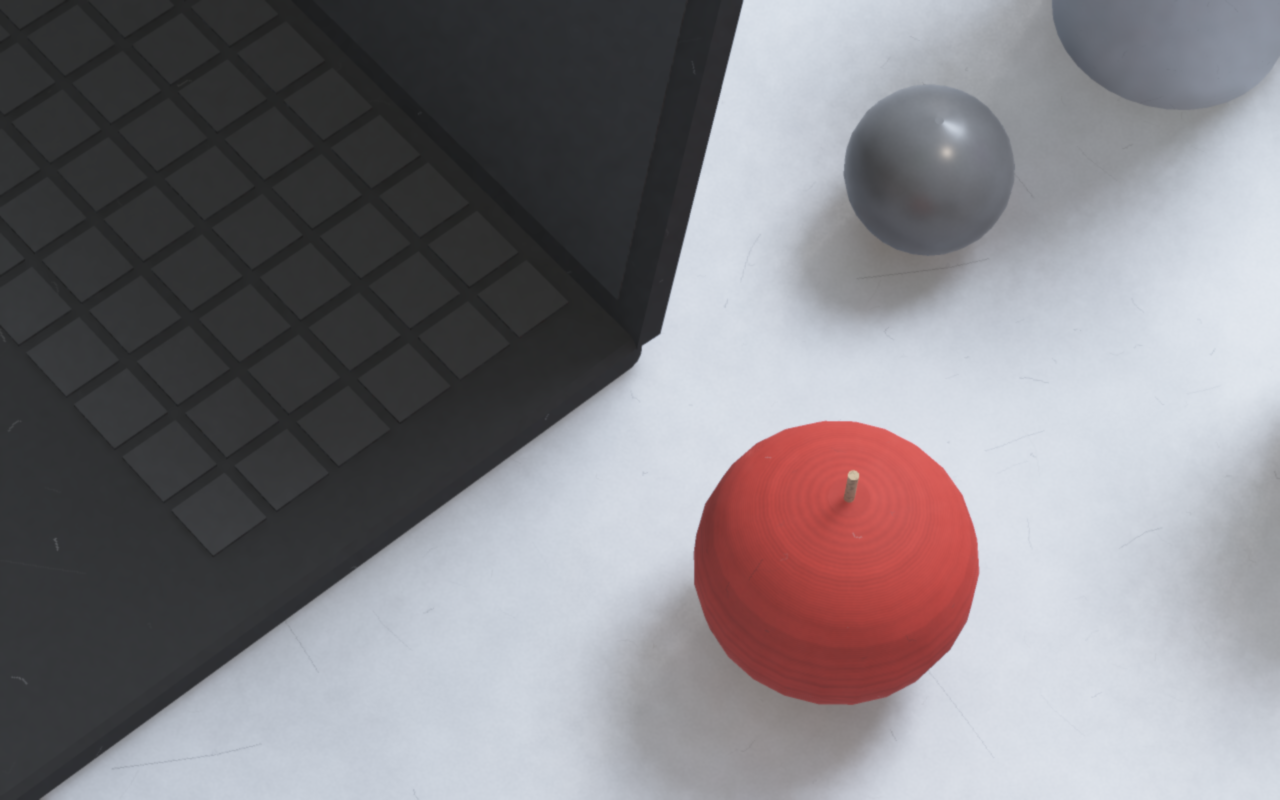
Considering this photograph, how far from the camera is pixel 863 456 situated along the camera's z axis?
853 millimetres

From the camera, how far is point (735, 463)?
868 mm

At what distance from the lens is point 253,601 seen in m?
0.88

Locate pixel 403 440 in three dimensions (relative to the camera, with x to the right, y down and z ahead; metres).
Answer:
(-0.057, 0.010, 0.904)

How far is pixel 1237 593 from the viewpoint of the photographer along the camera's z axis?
2.979ft

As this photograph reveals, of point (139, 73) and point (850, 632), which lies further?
point (139, 73)

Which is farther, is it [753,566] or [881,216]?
[881,216]

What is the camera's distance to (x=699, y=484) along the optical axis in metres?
0.92

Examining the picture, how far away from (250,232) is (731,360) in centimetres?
12.4

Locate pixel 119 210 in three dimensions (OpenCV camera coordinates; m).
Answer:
(-0.129, -0.047, 0.932)

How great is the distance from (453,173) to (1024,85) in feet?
0.51

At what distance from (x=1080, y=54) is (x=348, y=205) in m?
0.20

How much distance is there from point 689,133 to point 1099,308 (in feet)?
0.47

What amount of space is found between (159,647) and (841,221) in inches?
8.32

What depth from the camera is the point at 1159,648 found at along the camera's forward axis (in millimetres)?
899

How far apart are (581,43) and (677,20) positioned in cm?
4.2

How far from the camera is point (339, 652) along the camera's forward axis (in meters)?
0.89

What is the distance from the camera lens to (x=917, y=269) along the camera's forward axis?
3.121ft

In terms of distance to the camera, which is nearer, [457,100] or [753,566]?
[753,566]

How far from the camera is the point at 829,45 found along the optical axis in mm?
986

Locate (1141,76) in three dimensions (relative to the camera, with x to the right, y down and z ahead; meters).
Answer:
(0.130, -0.084, 0.969)
